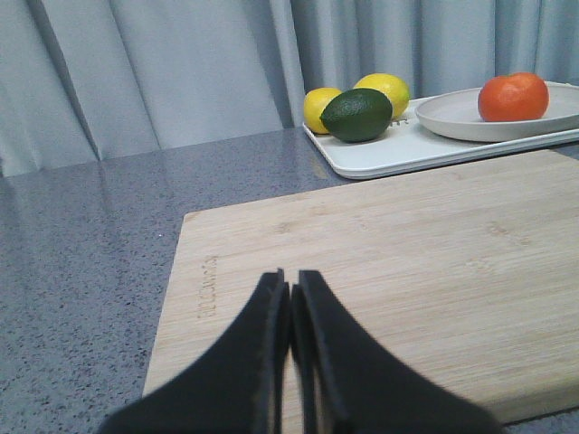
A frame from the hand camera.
Input: What's the distance from my viewpoint to pixel (118,258)? [m] Return JSON.
Output: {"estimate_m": 0.357}
Input: From where this photo was taken, how far away is pixel (8,392)? [m] Return JSON.
Output: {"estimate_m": 0.232}
Input: Distance between pixel (190,326) and pixel (8,392) please
[m] Return JSON.
Output: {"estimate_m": 0.100}
